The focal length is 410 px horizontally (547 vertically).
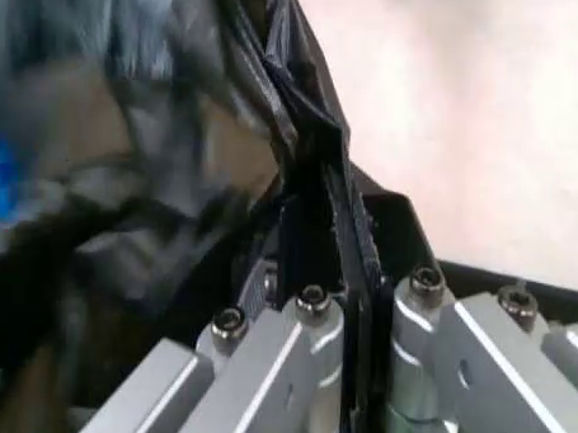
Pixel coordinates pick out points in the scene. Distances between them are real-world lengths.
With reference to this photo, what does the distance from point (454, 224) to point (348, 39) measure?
0.720 feet

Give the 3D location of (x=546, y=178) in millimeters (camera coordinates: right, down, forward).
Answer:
(262, -29, 418)

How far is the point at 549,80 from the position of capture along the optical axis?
357 millimetres

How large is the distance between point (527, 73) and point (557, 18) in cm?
4.4

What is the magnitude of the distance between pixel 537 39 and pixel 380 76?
0.14 meters

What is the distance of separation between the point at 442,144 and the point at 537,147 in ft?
0.29

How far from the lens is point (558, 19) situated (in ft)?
1.06

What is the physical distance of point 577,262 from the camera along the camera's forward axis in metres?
0.47

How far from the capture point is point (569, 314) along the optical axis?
1.667 ft

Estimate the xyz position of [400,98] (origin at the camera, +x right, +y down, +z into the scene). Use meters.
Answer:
(0.115, -0.092, 0.423)

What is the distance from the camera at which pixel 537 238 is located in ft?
1.54

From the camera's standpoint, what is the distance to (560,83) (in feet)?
1.17

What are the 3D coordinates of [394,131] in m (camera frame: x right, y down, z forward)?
(0.115, -0.070, 0.451)

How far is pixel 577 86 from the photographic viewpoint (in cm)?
35.2

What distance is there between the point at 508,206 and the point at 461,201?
0.159 feet

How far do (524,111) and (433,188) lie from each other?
0.12m

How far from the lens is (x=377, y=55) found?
1.317 ft

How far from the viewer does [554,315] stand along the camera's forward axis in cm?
51.6

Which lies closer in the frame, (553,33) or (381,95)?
(553,33)

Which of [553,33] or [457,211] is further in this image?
[457,211]
